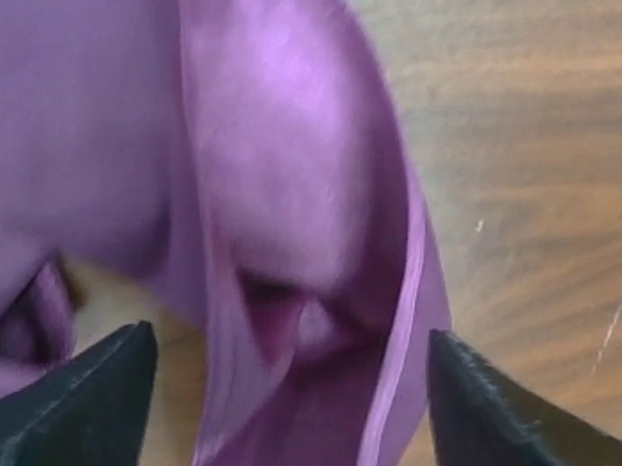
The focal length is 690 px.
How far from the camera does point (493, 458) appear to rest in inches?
3.71

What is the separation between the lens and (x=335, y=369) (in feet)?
0.669

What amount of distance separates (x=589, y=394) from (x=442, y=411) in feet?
0.470

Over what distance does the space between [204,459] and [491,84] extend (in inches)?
5.57

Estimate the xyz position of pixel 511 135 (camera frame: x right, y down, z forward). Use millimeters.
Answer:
(62, -30, 212)

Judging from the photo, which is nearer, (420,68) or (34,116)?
(34,116)

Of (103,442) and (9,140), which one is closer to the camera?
(103,442)

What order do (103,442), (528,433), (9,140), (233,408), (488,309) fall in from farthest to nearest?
(488,309) > (233,408) > (9,140) > (103,442) > (528,433)

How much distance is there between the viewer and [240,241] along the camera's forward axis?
0.622 ft

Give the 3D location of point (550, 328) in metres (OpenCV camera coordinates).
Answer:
(0.082, 0.033, 0.235)

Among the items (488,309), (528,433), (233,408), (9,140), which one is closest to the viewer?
(528,433)

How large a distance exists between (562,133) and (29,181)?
158mm

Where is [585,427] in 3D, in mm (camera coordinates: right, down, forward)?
(37, 26, 92)

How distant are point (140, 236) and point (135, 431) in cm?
6.7

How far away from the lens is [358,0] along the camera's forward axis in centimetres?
18.9

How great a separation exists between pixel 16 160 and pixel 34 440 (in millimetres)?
109

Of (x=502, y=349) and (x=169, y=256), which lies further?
(x=502, y=349)

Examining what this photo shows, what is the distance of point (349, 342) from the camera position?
8.04 inches

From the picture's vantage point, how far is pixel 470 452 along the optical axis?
107mm

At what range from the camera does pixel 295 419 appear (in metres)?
0.203

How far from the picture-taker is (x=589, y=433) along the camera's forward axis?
8.9 centimetres

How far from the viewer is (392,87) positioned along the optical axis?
19.8 centimetres

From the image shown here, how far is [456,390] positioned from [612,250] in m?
0.140
